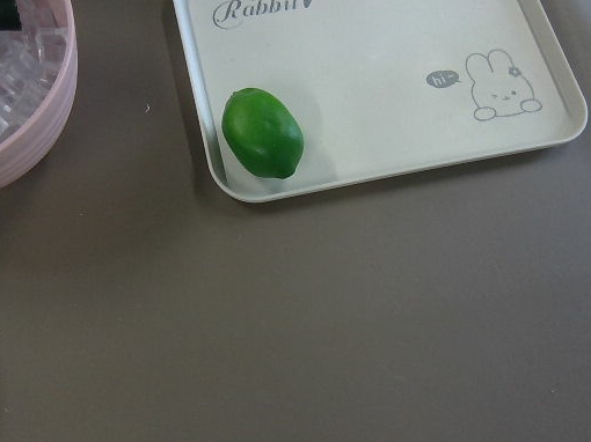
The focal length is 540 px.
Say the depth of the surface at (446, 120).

0.44m

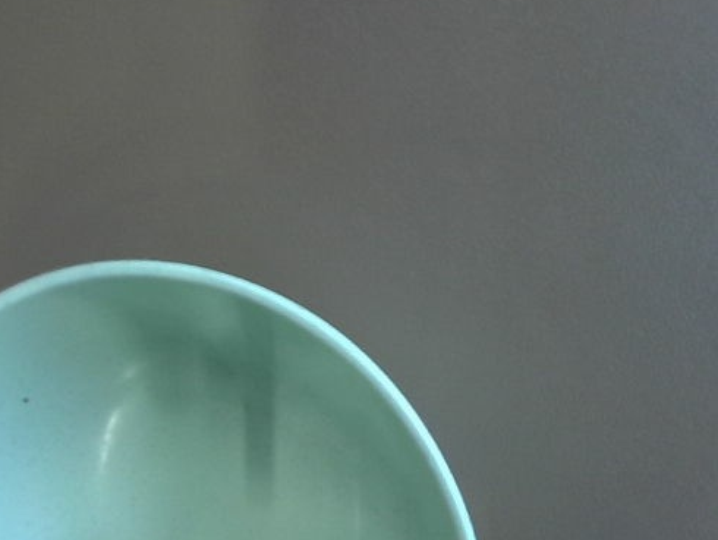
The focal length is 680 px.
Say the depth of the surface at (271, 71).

0.18m

